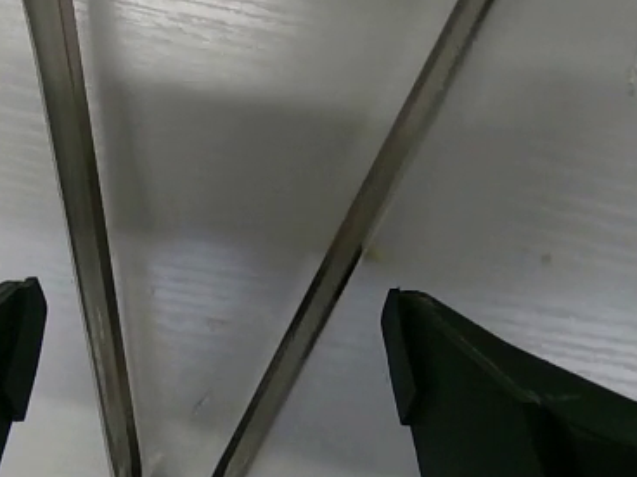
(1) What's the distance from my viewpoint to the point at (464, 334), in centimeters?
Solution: 11.8
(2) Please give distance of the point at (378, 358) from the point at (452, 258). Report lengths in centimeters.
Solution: 3.2
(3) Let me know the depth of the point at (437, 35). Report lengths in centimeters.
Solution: 14.8
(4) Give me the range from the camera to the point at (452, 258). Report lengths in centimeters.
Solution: 16.7
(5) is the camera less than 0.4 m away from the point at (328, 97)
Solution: Yes.
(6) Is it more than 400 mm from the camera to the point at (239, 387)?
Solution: No.
